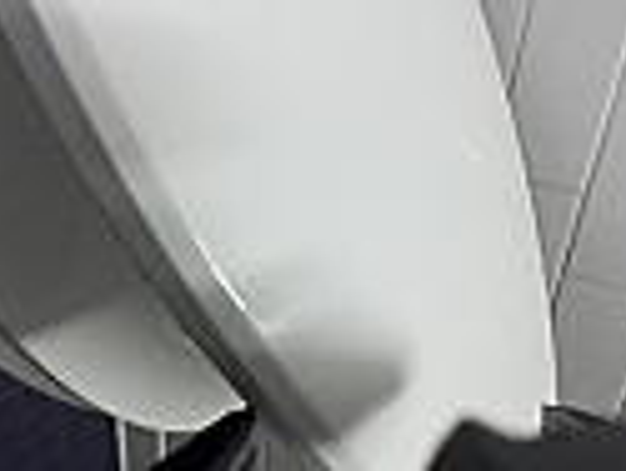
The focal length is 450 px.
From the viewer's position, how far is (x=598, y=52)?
1.236 ft

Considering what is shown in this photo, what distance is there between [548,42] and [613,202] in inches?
5.98

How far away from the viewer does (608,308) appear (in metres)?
0.42

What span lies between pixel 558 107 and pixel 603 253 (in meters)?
0.14

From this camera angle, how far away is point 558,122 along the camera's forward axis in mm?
403

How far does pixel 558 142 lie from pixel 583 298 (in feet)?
0.49

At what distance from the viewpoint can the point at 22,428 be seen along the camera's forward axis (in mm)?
612

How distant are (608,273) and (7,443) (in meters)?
0.76

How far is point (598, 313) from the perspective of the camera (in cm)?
42.2

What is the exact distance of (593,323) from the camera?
0.43m

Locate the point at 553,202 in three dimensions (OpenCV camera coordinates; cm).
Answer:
(22.6, -3.0, 42.0)

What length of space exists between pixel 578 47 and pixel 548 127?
68 millimetres

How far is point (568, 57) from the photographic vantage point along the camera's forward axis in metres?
0.39

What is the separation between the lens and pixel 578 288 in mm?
425

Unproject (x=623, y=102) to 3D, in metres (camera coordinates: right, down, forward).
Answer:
(0.261, -0.112, 0.377)

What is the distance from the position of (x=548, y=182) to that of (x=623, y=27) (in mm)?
135

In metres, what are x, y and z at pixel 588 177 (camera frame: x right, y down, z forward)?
(0.247, -0.052, 0.401)

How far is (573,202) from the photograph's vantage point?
0.41m
